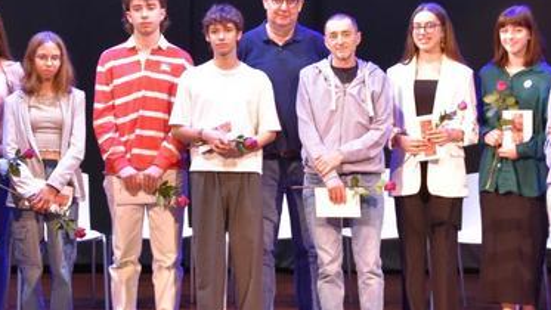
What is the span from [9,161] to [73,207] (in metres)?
0.67

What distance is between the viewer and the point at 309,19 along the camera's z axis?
36.0 ft

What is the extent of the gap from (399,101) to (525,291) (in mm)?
1082

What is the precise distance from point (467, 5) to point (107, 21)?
2509 millimetres

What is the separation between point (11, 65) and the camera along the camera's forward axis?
7.45 meters

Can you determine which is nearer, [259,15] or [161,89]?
[161,89]

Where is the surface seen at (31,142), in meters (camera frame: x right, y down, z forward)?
(-1.11, -0.06, 7.21)

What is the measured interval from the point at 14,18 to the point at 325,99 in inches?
174

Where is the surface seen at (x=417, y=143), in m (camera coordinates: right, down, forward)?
(0.66, -0.05, 7.31)

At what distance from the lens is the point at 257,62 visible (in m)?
7.58

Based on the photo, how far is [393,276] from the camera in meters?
11.2

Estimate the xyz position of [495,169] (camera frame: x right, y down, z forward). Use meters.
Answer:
(1.04, 0.07, 7.45)

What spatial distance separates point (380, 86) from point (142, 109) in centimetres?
110

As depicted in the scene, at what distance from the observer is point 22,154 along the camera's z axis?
7.14 m

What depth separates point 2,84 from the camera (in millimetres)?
7390

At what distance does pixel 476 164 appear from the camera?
11.0m

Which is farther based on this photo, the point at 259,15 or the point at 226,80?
the point at 259,15

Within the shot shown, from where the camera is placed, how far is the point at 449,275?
289 inches

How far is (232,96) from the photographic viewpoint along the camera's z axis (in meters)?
7.06

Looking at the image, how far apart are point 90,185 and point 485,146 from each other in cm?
437

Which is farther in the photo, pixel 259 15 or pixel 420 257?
pixel 259 15
